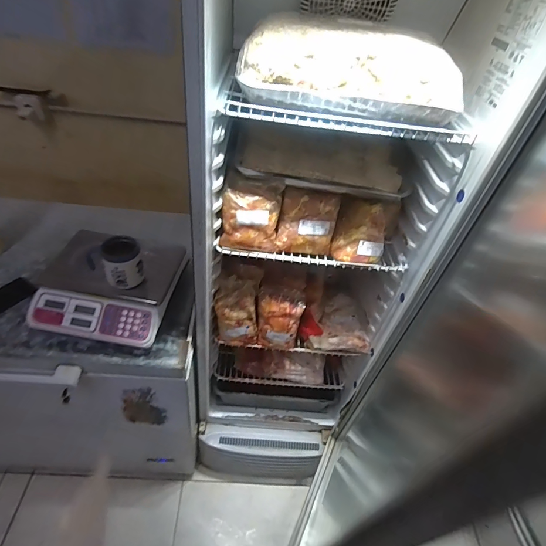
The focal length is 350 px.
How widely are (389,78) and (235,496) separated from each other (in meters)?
1.527

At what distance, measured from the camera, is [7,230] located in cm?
117.0

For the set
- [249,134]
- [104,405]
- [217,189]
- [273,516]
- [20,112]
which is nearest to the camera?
[217,189]

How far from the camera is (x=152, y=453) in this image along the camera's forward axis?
1283 millimetres

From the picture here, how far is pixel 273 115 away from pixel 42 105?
1090 mm

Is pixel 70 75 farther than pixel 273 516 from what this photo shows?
No

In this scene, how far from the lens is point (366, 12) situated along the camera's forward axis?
73.2 centimetres

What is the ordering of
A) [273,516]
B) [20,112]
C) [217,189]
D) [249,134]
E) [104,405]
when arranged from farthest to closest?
[273,516]
[20,112]
[104,405]
[249,134]
[217,189]

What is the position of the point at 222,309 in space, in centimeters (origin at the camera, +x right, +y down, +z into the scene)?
(-14.5, 10.6, 99.7)

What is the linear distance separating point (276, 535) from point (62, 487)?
2.656ft

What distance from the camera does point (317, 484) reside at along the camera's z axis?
4.005ft

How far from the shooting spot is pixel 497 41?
2.105 ft

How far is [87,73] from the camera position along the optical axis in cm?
121.9

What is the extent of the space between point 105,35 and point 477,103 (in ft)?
3.738

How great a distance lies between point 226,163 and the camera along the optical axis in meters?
0.784

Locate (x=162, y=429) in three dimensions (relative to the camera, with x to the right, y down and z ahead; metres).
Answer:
(-0.409, 0.577, 1.258)

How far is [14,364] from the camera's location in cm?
86.4

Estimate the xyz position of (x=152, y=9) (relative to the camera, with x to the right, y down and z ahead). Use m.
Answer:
(-0.387, -0.835, 1.144)

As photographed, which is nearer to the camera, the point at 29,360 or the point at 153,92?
the point at 29,360

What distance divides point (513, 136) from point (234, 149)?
50.6 centimetres

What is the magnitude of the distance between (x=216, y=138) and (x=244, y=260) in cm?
35.5

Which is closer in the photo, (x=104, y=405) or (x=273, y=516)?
(x=104, y=405)

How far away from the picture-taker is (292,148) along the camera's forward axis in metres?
0.823
